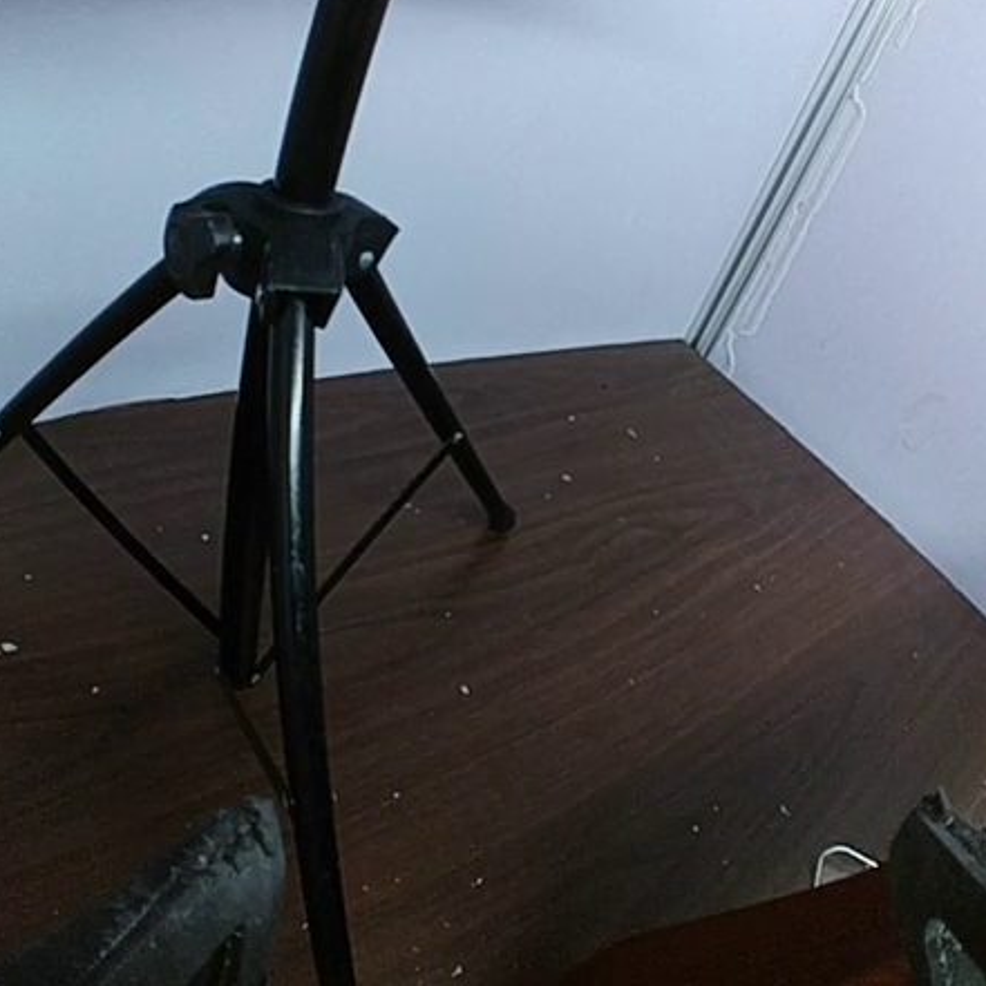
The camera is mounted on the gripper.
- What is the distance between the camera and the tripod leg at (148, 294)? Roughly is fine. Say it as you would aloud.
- twenty-one centimetres
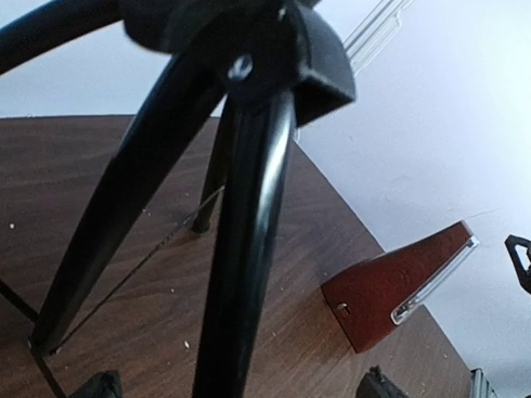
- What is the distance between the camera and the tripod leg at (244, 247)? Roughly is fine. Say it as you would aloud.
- seven centimetres
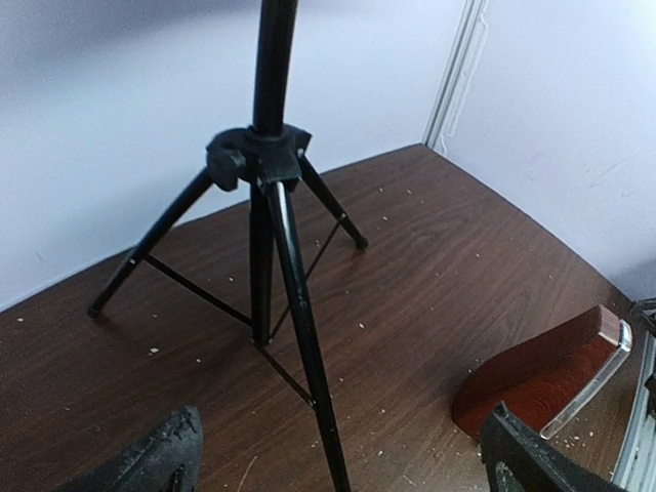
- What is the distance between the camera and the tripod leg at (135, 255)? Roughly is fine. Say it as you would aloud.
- twenty-seven centimetres
